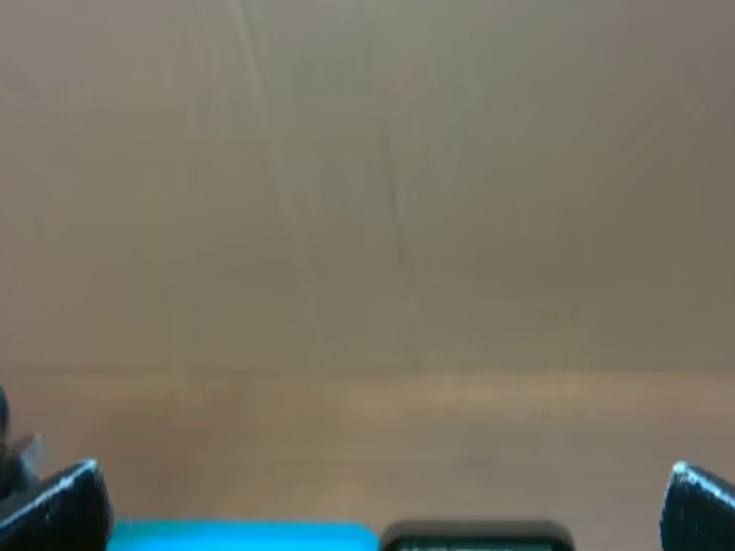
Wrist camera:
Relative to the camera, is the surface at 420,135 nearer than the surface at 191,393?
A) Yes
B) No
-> A
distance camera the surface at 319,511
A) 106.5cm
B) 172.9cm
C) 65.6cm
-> C
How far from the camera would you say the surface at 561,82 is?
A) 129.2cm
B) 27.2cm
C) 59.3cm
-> C
